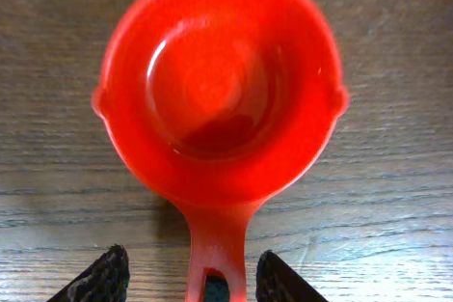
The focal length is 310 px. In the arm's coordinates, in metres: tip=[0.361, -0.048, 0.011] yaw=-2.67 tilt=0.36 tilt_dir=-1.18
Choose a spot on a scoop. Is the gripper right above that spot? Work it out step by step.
Scoop: at (220, 96)
Where the gripper would land: (194, 267)
Error right in the picture ≈ 0.009 m
Error up in the picture ≈ 0.053 m
Picture right, in the arm's axes = (cos(yaw), sin(yaw)) = (cos(-2.67), sin(-2.67)) = (-0.891, -0.454)
Picture up, in the arm's axes = (-sin(yaw), cos(yaw)) = (0.454, -0.891)
Move = error right × picture right + error up × picture up = 0.009 × (-0.891, -0.454) + 0.053 × (0.454, -0.891) = (0.016, -0.051) m
Goal = tip + move = (0.361, -0.048) + (0.016, -0.051) = (0.377, -0.099) m
Length of the move = √(0.016² + (-0.051)²) = 0.053 m
Lined up (within 0.02 m)? 0.053 ≥ 0.02, so no
